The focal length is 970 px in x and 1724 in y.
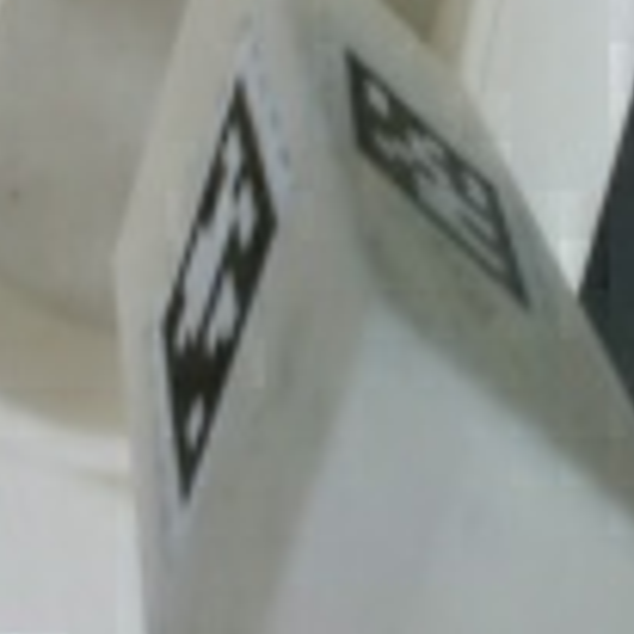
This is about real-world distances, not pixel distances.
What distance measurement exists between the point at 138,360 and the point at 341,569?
0.166 feet

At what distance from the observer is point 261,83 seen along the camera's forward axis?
10.2 cm

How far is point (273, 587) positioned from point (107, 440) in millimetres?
74

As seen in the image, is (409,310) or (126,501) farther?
(126,501)

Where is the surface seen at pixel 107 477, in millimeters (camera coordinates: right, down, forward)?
(-30, 13, 146)

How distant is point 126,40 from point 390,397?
89mm

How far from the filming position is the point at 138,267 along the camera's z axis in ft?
0.417

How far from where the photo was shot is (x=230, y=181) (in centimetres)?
10.4

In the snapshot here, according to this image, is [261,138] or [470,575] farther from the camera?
[261,138]

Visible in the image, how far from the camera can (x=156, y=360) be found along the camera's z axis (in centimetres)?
11.3

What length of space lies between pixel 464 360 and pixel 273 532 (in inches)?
0.67

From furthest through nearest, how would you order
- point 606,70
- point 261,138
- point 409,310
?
point 606,70 → point 261,138 → point 409,310

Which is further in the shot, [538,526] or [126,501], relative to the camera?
[126,501]

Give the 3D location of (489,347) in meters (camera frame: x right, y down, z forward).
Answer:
(0.014, 0.001, 0.079)

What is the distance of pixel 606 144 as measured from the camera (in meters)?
0.132

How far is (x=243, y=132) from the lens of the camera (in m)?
0.104

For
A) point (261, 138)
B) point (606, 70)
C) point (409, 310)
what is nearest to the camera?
point (409, 310)

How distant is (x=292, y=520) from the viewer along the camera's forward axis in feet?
0.249

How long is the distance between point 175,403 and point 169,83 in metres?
0.035

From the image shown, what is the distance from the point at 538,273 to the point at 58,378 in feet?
0.256

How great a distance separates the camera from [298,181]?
0.088 metres

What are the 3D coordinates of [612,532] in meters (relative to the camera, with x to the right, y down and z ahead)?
(0.024, 0.010, 0.076)

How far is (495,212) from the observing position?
105 mm
